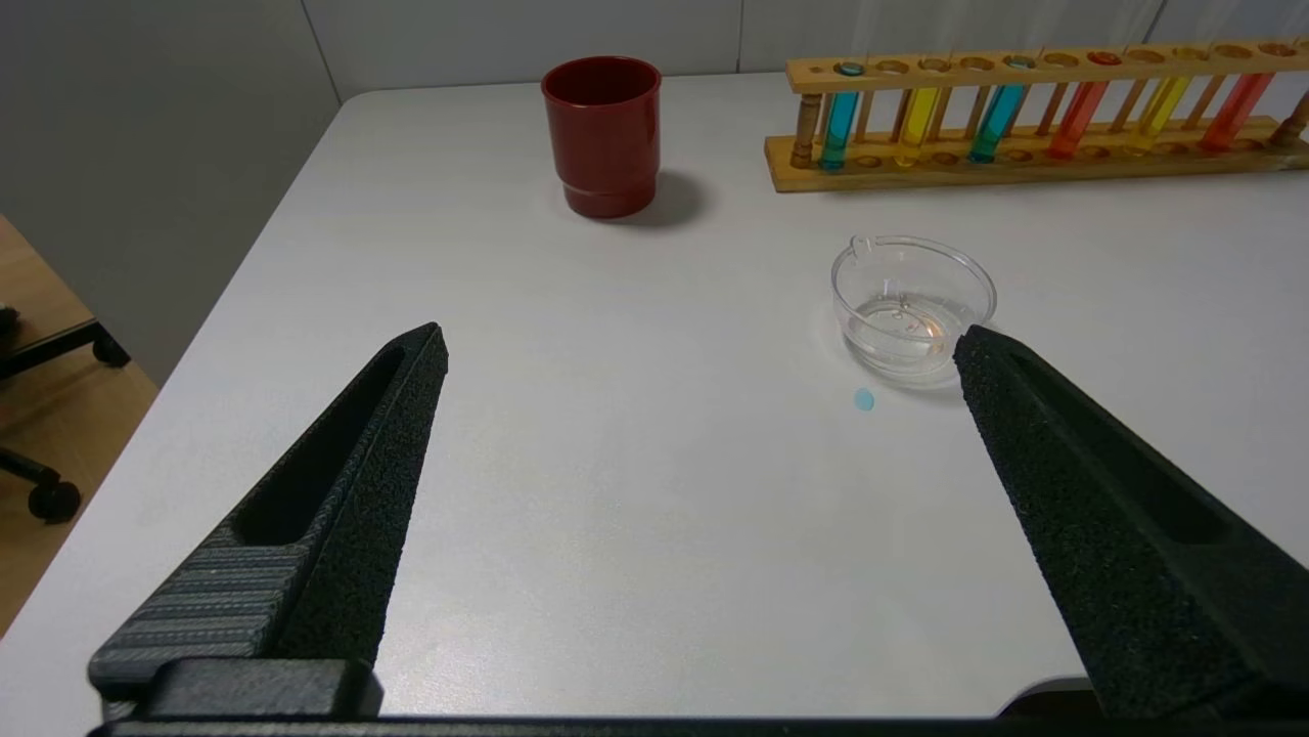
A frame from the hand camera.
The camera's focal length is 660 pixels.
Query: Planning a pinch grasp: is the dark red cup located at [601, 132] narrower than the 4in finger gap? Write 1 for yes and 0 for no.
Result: 1
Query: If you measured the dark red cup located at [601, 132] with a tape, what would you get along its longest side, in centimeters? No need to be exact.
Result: Roughly 12cm
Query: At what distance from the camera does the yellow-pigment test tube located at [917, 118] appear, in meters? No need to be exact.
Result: Roughly 0.49m
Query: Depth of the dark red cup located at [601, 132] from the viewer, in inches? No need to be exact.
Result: Roughly 17in
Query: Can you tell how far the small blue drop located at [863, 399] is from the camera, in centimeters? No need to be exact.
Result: Roughly 36cm
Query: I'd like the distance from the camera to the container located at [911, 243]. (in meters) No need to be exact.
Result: Roughly 0.40m
